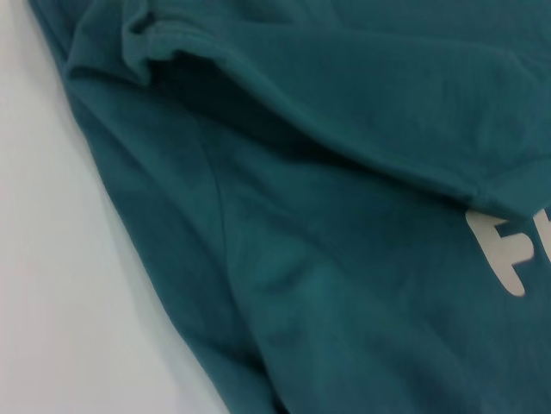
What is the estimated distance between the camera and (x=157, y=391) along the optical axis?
18.4cm

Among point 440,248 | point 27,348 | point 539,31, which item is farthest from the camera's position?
point 539,31

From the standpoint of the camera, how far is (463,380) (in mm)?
212

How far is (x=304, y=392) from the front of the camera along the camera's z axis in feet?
0.622

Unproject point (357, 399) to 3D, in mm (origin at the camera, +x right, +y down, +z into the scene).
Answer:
(33, 70, 195)

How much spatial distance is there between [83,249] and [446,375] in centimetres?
14.8

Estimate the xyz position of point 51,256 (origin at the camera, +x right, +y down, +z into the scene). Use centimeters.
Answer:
(-7.8, 1.7, 19.0)

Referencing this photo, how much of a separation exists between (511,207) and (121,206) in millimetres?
181

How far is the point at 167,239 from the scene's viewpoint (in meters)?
0.200

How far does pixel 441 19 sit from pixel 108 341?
25.2cm

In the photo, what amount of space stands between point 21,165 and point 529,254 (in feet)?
0.754

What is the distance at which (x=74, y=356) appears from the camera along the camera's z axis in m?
0.180

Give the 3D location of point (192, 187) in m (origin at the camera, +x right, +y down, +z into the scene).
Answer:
(-0.031, -0.009, 0.207)

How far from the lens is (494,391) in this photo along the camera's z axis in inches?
8.54

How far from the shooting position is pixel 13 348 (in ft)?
0.574

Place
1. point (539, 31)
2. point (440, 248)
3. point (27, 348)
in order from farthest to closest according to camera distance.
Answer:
1. point (539, 31)
2. point (440, 248)
3. point (27, 348)

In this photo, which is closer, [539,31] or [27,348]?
[27,348]

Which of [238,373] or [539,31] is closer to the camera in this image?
[238,373]

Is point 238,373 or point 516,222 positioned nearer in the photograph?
point 238,373

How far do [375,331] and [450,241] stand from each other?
0.063m

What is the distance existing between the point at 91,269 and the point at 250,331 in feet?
0.205

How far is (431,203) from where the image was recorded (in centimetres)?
24.7

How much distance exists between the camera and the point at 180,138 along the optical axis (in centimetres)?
21.4
